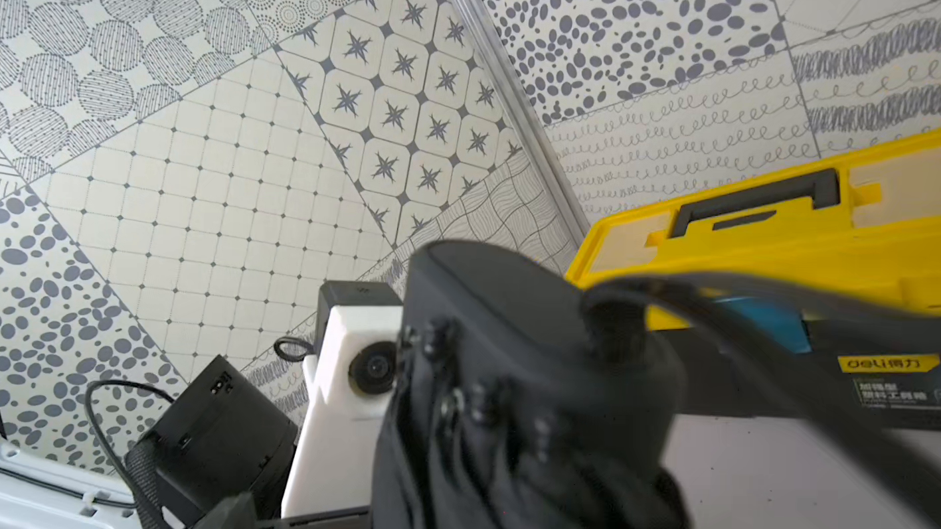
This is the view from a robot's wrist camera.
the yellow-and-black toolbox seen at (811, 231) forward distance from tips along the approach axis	0.27 metres
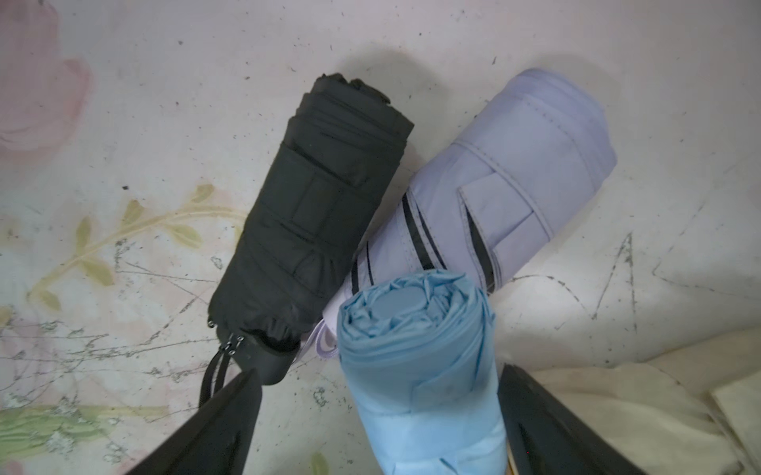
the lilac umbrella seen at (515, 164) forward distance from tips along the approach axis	0.05 metres
